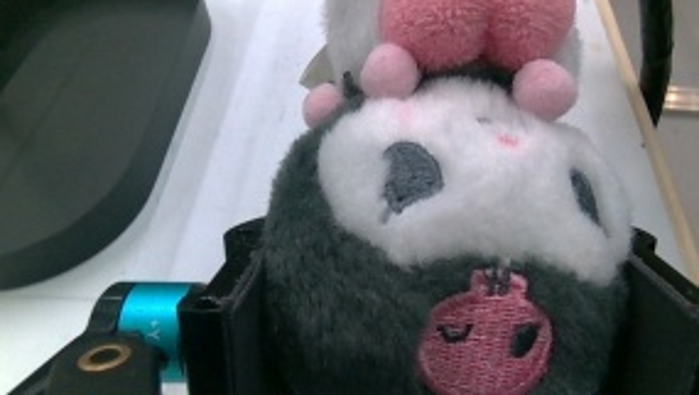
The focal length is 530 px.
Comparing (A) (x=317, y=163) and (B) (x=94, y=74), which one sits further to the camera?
(B) (x=94, y=74)

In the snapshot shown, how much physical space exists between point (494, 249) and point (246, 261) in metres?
0.035

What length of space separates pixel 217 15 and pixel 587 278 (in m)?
0.429

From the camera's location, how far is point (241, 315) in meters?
0.066

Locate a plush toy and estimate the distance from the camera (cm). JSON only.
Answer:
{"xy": [462, 253], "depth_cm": 5.9}

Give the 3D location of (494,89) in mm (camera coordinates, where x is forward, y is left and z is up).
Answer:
(73, -20, 15)

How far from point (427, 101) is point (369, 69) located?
0.035ft

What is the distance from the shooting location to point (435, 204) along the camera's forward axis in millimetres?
59

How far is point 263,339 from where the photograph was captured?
71 millimetres

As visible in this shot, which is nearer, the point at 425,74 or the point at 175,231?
the point at 425,74

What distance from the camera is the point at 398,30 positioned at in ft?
0.246

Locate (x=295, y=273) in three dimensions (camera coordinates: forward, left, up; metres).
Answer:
(0.065, 0.006, -0.009)

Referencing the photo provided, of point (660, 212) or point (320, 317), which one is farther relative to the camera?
point (660, 212)

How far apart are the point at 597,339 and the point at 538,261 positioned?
14 mm

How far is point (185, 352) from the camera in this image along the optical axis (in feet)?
0.221

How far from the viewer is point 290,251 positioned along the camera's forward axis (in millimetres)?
66

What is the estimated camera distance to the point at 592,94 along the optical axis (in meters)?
0.367

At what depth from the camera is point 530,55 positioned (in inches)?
2.82
